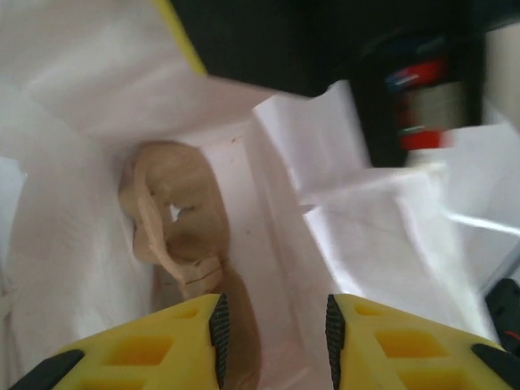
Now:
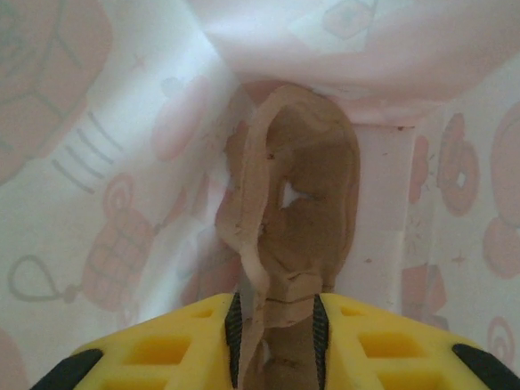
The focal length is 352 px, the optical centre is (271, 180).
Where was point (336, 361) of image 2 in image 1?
on the gripper
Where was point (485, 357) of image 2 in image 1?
on the gripper
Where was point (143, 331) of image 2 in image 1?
on the gripper
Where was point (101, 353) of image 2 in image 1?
on the gripper
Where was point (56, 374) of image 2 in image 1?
on the gripper
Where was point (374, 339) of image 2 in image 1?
on the gripper
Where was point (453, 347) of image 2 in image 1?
on the gripper
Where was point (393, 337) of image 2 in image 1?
on the gripper
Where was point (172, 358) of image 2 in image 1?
on the gripper
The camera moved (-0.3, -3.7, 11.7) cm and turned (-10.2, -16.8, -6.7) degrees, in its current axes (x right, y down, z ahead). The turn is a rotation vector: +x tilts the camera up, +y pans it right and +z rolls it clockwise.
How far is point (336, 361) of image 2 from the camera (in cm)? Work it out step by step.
Same point in image 1: it moves with the camera, so can't triangulate
Depth ≈ 6.5 cm
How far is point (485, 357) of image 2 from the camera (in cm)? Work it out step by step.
Same point in image 1: it moves with the camera, so can't triangulate
Depth ≈ 5.9 cm
